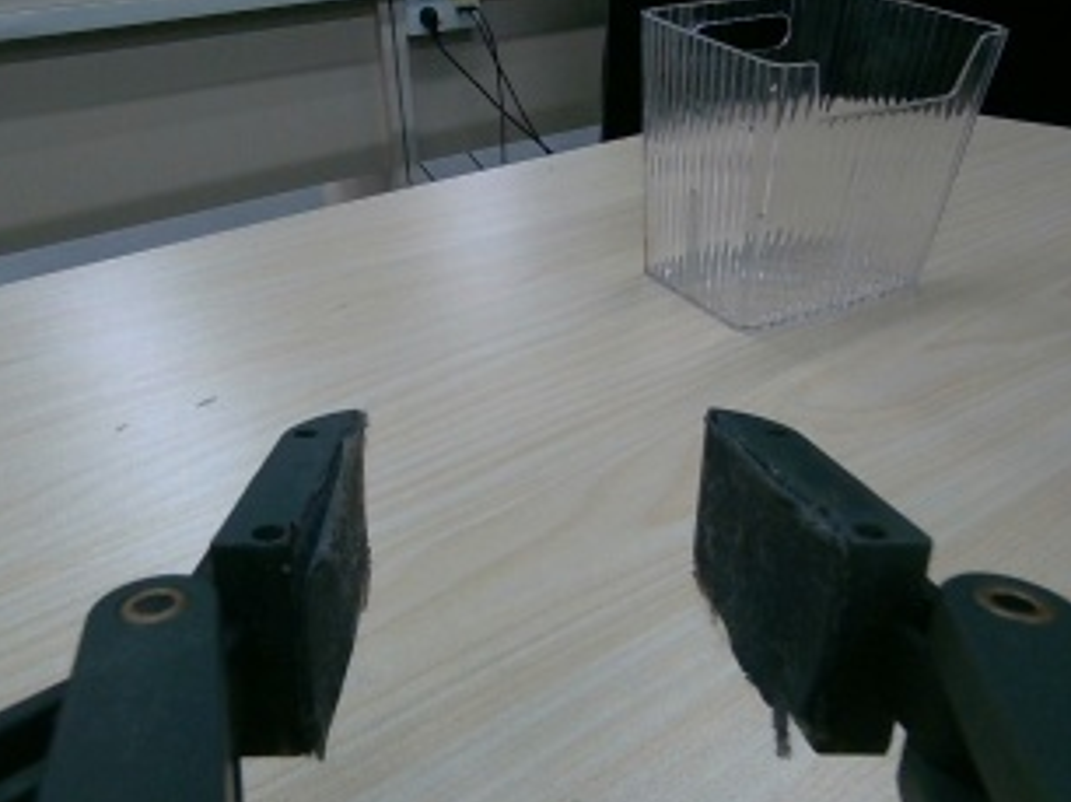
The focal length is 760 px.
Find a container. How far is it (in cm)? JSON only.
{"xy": [813, 89], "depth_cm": 26.1}
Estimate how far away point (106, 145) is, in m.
1.316
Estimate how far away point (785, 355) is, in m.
0.299
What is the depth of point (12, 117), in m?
1.227
